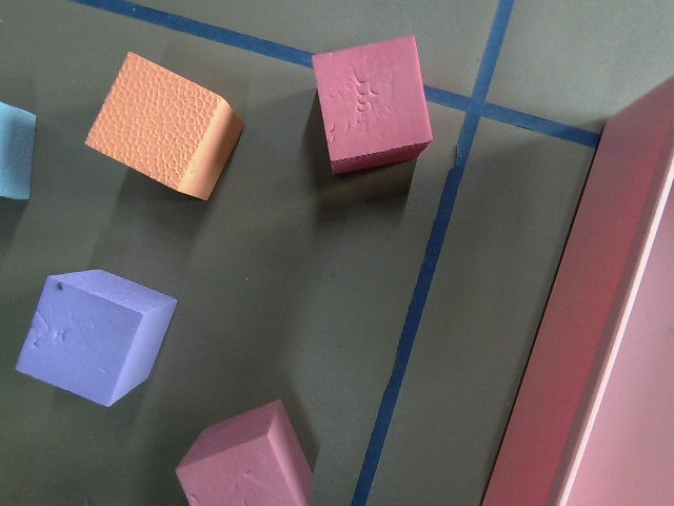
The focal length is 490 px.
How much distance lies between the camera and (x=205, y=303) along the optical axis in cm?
33.9

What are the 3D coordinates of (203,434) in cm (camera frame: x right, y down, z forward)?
(-9.1, 12.4, 32.9)

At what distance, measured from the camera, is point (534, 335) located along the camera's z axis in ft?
1.101

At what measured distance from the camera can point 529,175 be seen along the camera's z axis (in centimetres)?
33.3

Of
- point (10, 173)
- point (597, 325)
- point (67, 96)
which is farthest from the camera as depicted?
point (67, 96)

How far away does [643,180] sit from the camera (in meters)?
0.253

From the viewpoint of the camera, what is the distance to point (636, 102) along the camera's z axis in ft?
0.960

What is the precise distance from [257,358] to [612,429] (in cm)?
25.0

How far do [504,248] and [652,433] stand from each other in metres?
0.163

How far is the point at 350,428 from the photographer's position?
34.0 cm

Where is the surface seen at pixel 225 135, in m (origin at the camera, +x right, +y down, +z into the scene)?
(-0.071, -0.074, 0.309)

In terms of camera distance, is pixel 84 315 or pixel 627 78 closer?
pixel 84 315

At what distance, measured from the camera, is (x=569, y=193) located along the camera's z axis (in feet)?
1.092

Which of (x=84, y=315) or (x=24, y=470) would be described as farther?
(x=24, y=470)

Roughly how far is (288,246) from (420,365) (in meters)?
0.124

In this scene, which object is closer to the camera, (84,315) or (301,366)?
(84,315)

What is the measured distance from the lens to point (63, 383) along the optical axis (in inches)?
11.16

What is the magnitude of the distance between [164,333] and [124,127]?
142 mm

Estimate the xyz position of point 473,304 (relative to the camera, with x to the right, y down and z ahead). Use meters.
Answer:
(0.093, 0.036, 0.336)

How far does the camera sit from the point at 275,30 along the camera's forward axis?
334 millimetres

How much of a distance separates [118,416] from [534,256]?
31.1 centimetres

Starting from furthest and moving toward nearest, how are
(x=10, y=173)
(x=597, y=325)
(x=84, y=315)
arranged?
(x=10, y=173), (x=84, y=315), (x=597, y=325)

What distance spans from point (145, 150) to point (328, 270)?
0.453ft
